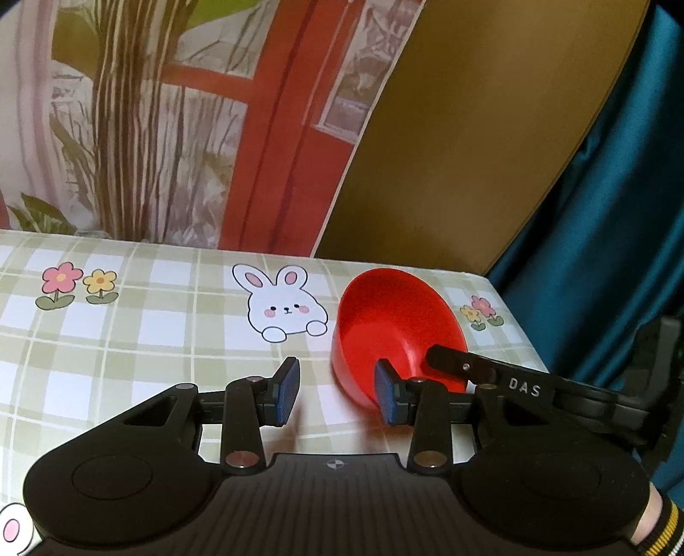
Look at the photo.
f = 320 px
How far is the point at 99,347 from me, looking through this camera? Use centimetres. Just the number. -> 16.6
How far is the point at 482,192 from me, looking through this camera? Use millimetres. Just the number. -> 339
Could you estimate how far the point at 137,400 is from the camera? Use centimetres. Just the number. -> 15.6
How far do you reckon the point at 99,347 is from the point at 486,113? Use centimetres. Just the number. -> 37.9
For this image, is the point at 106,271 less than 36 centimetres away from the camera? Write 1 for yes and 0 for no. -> 1
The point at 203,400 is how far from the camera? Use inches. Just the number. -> 3.4
